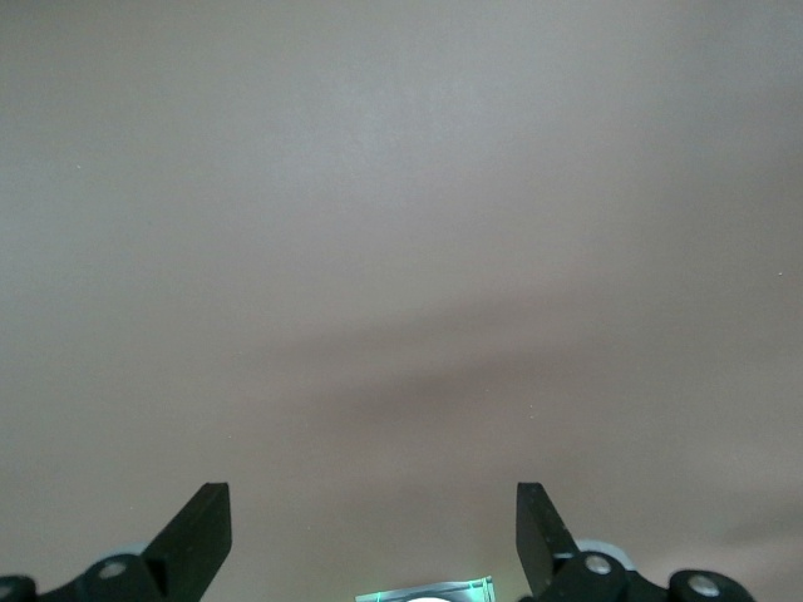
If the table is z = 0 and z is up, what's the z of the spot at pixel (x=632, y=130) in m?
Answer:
0.000
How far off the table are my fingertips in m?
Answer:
0.437
